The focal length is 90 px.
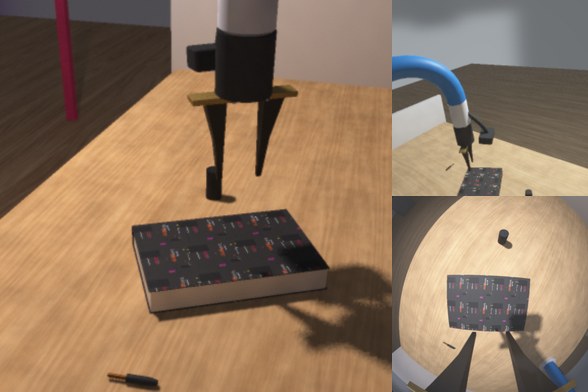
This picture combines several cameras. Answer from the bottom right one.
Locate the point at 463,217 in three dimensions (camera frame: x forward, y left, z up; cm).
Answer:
(19.4, 8.9, 24.6)

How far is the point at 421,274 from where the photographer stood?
216mm

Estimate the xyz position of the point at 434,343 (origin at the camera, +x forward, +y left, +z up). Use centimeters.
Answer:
(24.6, 21.2, -18.7)

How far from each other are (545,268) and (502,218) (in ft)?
0.67

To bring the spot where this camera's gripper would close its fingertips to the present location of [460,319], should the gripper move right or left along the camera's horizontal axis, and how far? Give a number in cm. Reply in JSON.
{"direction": "left", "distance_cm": 7.5}

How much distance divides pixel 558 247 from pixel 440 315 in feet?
1.49

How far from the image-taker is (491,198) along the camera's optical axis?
18.1 centimetres

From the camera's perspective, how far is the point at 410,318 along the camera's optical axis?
0.23 metres

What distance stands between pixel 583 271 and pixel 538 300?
0.956ft

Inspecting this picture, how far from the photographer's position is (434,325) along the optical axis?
23.6cm

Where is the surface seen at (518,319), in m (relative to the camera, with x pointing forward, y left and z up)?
(0.202, -0.072, -0.064)

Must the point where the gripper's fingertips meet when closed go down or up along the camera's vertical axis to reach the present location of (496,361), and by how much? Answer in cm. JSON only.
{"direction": "down", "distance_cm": 20.2}

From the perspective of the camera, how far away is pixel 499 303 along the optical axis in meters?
0.20

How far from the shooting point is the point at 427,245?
0.20 meters

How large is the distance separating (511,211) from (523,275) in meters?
0.23

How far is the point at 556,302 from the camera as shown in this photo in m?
0.23

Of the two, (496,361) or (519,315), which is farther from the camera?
(496,361)

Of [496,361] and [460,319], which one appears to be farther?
[496,361]

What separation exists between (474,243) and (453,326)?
22.8 cm

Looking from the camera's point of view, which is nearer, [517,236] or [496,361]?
[517,236]

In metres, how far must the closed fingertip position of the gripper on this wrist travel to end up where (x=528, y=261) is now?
0.21

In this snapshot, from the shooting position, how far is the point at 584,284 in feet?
0.72

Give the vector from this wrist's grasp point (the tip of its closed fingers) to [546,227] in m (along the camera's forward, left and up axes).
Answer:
(0.088, -0.198, 0.290)

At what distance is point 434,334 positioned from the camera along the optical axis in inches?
9.47

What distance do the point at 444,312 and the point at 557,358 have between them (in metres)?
0.56
